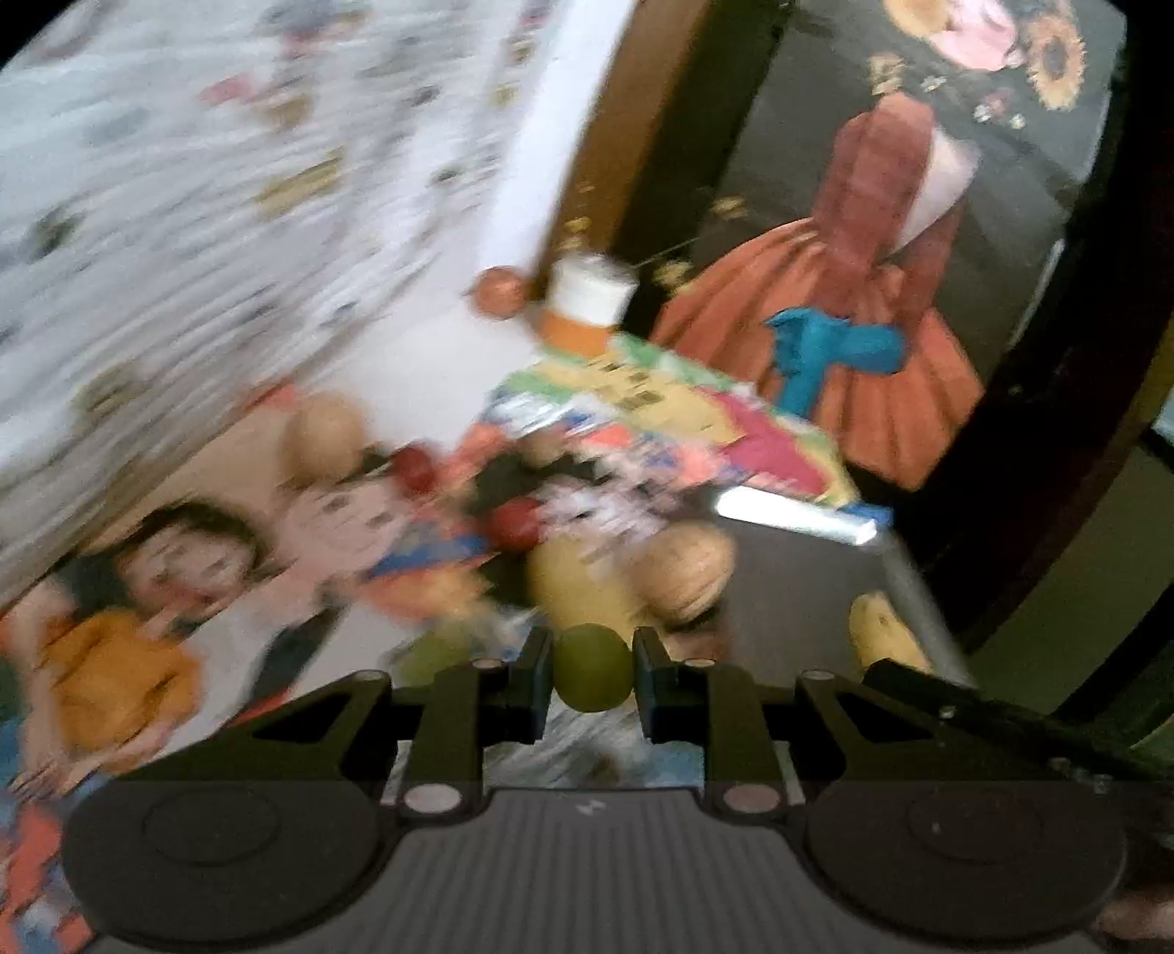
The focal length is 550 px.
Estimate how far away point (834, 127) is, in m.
0.633
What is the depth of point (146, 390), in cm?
17.2
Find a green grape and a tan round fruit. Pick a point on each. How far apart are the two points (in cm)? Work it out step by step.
Green grape: at (593, 660), depth ≈ 14.4 cm
Tan round fruit: at (682, 571), depth ≈ 28.4 cm
Gap across the image ≈ 4.8 cm
Depth gap = 28.4 - 14.4 = 14.0 cm
Straight-line distance = sqrt(gap across the image^2 + depth gap^2) = sqrt(4.8^2 + 14.0^2) = 14.8 cm
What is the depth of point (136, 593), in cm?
18.2
